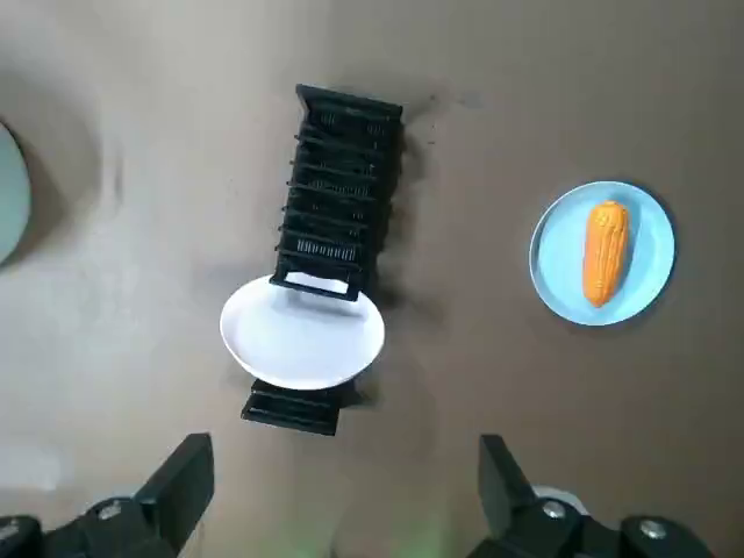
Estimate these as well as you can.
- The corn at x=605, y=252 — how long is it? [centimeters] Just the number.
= 13.2
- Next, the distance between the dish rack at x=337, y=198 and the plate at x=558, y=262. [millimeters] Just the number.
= 299
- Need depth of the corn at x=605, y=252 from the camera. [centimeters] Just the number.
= 54.9
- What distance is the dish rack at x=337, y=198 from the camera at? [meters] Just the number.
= 0.547
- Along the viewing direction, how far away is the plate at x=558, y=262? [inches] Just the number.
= 23.2
